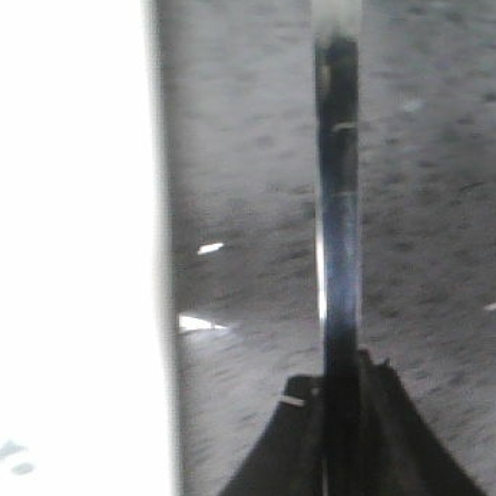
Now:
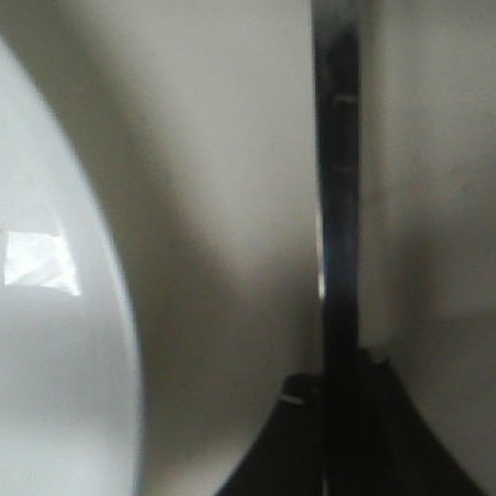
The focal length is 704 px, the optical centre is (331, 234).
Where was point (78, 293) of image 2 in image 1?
out of view
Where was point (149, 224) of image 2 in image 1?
out of view
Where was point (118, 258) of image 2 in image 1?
out of view
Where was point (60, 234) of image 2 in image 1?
out of view
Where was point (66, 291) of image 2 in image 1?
out of view
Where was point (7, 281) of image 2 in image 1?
out of view
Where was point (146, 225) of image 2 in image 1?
out of view
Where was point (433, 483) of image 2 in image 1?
on the gripper
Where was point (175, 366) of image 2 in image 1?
out of view
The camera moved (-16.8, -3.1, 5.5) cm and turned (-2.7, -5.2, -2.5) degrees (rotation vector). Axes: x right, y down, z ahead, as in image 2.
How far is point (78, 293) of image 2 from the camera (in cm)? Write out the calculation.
In image 1: out of view, so can't triangulate
Depth ≈ 11.8 cm
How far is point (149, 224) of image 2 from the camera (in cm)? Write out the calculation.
In image 1: out of view, so can't triangulate
Depth ≈ 11.9 cm
